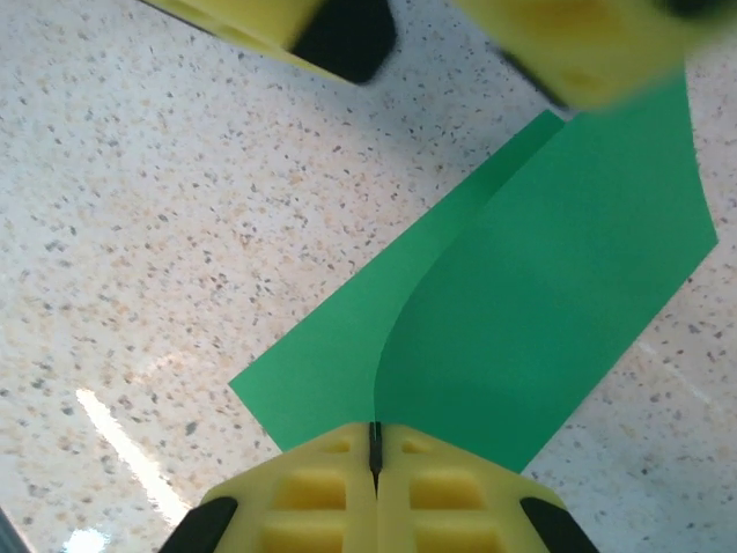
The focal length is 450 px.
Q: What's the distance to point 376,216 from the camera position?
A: 197 mm
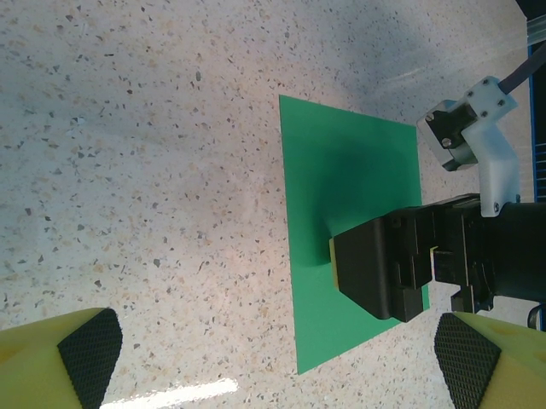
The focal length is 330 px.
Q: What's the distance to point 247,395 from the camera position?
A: 196 mm
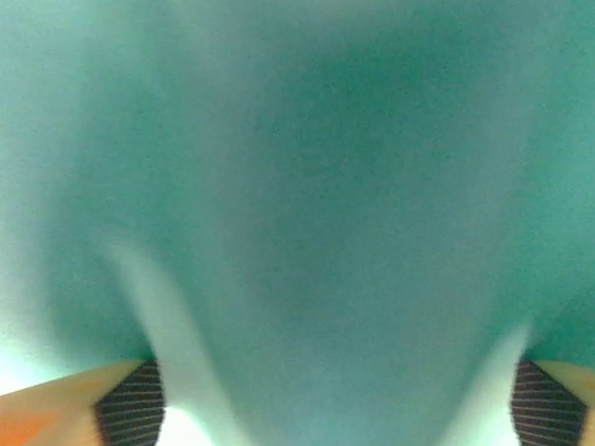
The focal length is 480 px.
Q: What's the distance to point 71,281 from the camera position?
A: 87 mm
